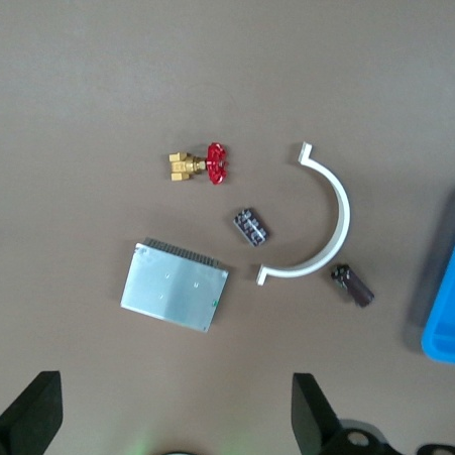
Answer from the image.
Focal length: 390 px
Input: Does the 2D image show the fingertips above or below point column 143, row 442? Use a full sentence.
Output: The fingertips appear above point column 143, row 442 in the 2D image.
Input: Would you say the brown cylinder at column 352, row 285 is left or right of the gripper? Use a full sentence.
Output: For alignment with the brown cylinder at column 352, row 285, the direction of travel is right.
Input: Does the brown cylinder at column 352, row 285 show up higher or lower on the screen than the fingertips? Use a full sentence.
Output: In the photo, the brown cylinder at column 352, row 285 appears higher than the fingertips.
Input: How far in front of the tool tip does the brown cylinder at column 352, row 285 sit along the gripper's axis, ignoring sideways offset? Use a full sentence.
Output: The approach depth from the fingertips to the brown cylinder at column 352, row 285 is about 376 millimetres.
